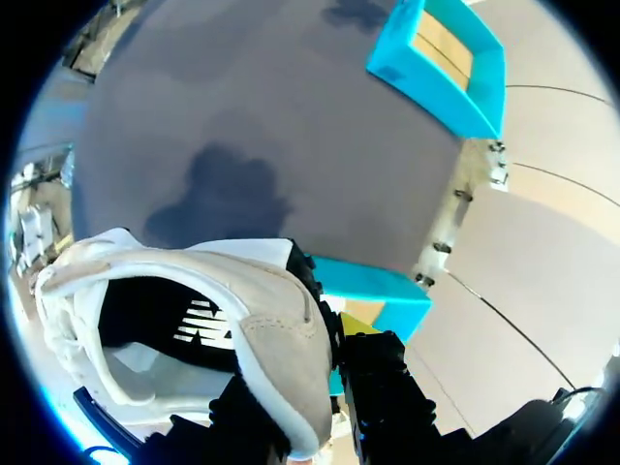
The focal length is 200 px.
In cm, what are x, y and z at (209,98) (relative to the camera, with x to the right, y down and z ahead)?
(-20.1, -24.7, 25.4)

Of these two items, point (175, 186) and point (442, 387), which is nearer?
point (175, 186)

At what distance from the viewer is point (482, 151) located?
4.599 feet

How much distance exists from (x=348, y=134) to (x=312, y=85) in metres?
0.12

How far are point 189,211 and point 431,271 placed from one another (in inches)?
75.67

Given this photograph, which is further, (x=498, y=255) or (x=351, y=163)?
(x=498, y=255)

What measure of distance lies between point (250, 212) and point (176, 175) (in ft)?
0.54

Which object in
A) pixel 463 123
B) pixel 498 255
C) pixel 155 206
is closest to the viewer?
pixel 155 206

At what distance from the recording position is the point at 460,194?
144.0cm

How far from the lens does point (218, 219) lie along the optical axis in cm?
34.6

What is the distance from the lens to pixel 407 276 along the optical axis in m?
0.54

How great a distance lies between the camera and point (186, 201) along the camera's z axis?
31.4 cm

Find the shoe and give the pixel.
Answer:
(270, 338)

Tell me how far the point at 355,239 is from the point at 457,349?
153.1cm

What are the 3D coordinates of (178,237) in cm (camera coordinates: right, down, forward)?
(-28.9, -0.1, 33.4)

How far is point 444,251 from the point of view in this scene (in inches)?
62.11

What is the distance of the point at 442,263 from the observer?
1610mm

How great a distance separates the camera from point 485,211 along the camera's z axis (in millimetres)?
1256
